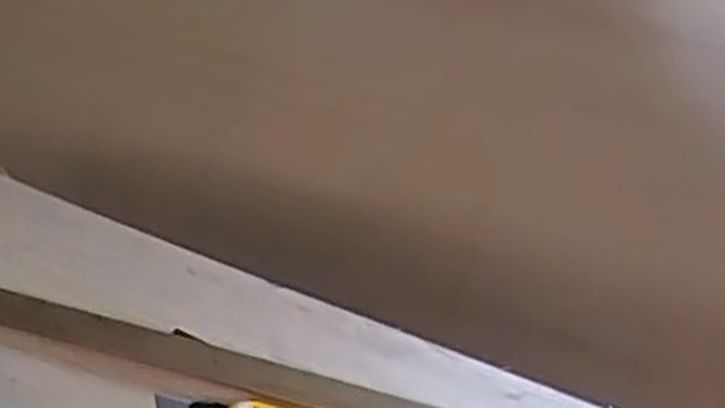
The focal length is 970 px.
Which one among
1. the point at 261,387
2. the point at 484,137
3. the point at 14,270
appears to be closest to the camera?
the point at 261,387

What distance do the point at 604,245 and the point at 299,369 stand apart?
68.6cm

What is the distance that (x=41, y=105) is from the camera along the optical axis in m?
1.324

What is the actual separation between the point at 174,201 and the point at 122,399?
30.43 inches

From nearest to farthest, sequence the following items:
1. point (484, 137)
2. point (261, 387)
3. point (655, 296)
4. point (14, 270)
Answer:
point (261, 387)
point (14, 270)
point (655, 296)
point (484, 137)

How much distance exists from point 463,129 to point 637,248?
0.291 meters

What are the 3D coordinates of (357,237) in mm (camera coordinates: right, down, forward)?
(-6, 49, 1416)

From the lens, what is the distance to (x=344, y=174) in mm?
1348

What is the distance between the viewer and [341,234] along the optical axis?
1.418 metres

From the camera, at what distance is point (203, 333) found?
0.637m

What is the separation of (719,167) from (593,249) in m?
0.181

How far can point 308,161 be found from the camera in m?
1.321

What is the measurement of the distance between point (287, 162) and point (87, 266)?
2.184 feet

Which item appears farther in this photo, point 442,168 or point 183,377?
point 442,168

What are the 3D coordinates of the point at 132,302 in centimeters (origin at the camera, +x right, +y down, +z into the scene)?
(-15.2, 6.5, 64.9)

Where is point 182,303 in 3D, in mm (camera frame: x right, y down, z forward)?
(-121, 67, 656)

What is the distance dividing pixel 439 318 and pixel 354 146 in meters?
0.260

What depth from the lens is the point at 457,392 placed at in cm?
61.2

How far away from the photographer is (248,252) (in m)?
1.414

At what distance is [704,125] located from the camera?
3.757 feet

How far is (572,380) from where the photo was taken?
1216mm

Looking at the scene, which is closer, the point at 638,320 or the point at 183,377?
the point at 183,377
